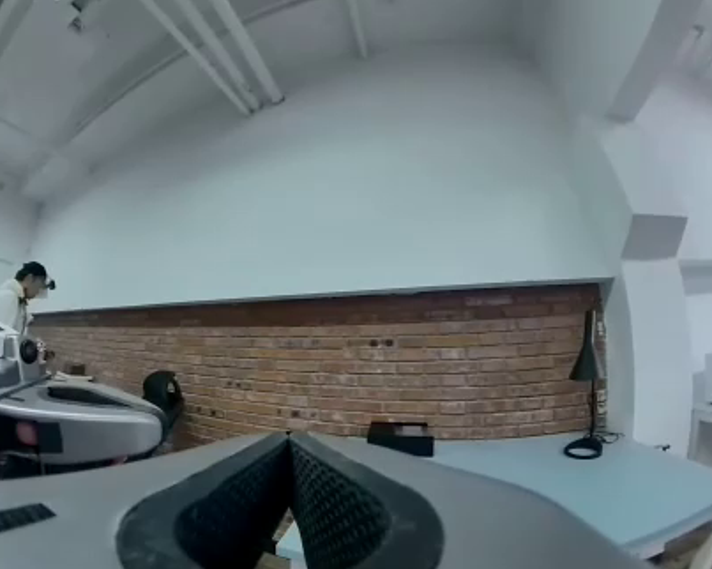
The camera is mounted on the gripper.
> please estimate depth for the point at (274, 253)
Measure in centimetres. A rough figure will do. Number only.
129
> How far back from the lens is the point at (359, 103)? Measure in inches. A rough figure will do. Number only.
57
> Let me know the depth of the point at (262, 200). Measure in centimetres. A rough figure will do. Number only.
138
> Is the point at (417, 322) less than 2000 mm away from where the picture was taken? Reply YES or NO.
YES.
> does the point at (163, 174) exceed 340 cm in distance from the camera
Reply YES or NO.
NO.
